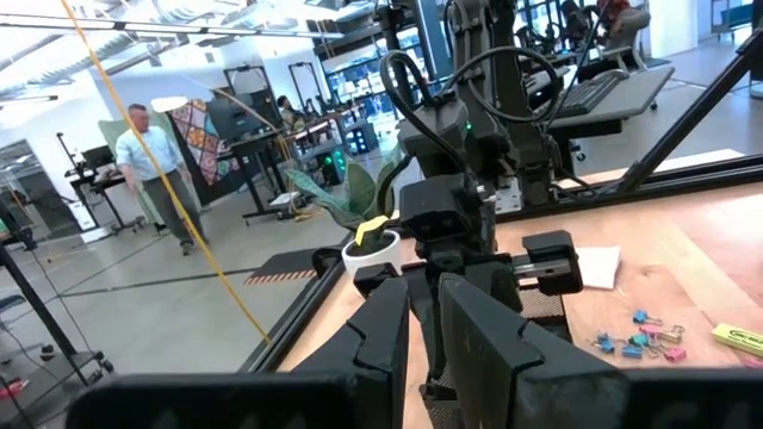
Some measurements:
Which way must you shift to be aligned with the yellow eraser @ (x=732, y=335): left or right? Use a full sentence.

To bring the tool in line with the yellow eraser @ (x=732, y=335), nudge it right.

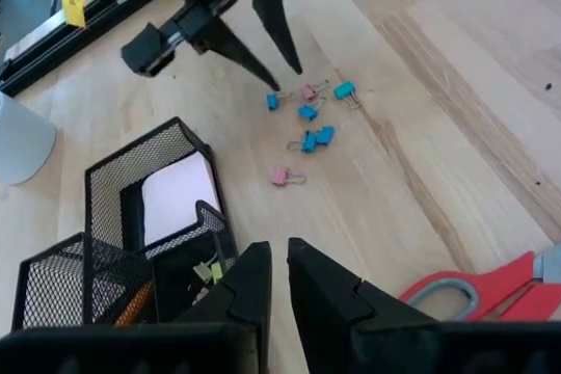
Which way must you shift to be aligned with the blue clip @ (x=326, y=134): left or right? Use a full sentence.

To bring the tool in line with the blue clip @ (x=326, y=134), nudge it right.

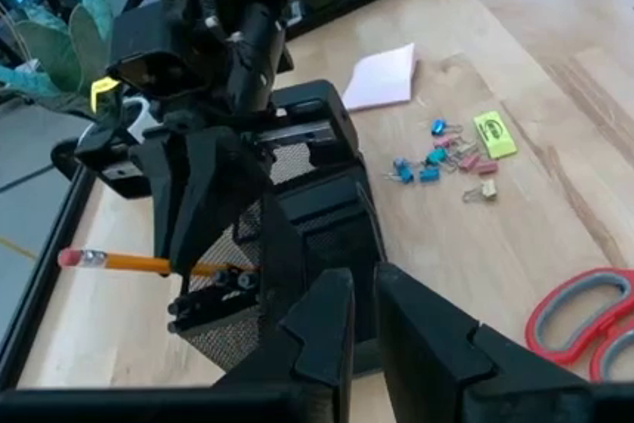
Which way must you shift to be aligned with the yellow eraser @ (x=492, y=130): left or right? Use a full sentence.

To bring the tool in line with the yellow eraser @ (x=492, y=130), nudge it right.

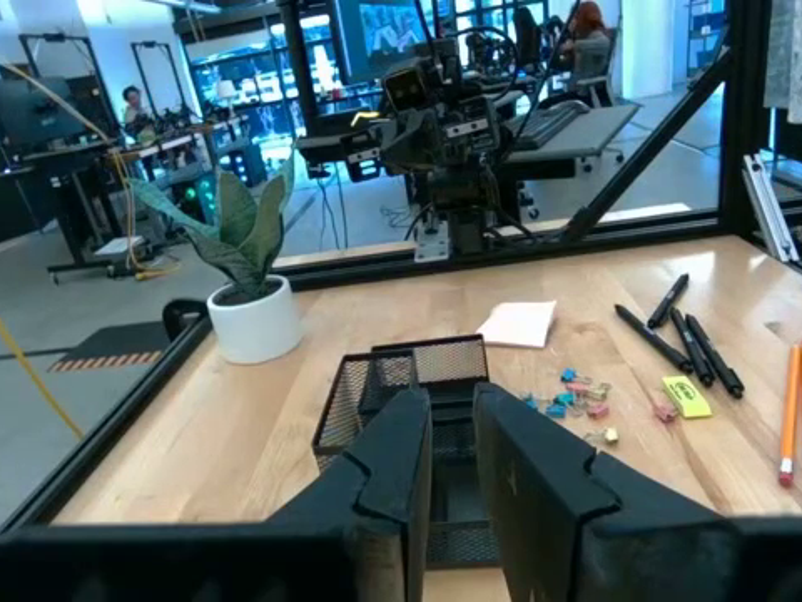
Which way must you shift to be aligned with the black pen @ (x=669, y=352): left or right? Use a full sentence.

To bring the tool in line with the black pen @ (x=669, y=352), nudge it right.

